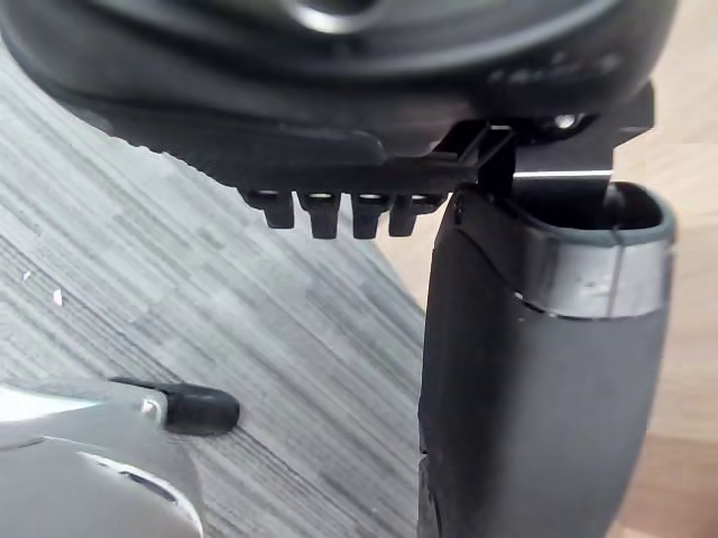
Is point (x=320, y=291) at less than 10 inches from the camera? No
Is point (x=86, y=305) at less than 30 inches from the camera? Yes
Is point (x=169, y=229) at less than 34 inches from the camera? Yes
